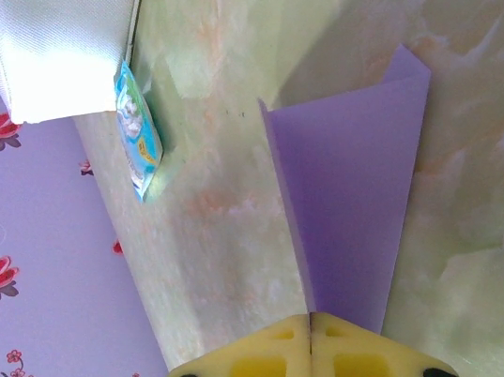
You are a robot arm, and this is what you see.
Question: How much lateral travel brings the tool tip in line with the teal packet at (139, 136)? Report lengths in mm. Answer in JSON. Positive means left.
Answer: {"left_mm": 129}

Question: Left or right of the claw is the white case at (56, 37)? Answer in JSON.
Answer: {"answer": "left"}

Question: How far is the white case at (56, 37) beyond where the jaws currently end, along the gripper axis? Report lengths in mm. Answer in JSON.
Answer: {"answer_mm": 196}

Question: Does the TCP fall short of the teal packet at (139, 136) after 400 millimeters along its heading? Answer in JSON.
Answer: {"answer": false}

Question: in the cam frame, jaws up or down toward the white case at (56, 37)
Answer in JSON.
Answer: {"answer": "up"}

